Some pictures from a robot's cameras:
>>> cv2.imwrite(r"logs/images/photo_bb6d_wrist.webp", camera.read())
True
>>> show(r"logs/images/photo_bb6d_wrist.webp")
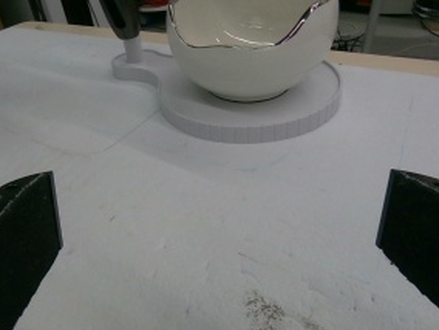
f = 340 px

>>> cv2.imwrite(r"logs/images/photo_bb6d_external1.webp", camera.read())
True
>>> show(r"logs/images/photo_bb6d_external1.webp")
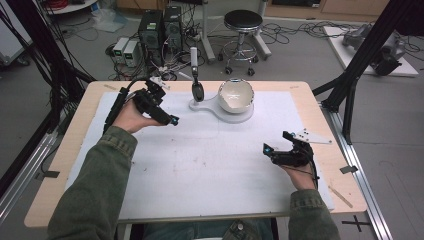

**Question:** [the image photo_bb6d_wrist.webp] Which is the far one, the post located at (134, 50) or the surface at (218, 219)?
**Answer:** The post located at (134, 50) is further.

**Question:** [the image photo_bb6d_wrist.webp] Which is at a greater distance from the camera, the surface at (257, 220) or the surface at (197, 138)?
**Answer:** The surface at (197, 138) is the more distant one.

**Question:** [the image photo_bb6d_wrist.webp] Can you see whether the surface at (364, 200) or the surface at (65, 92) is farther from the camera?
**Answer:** The surface at (65, 92) is further.

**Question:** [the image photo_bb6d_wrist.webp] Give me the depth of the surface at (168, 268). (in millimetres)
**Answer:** Looks like 174 millimetres.

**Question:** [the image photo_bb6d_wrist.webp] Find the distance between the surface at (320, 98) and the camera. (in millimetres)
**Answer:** About 280 millimetres from the camera.

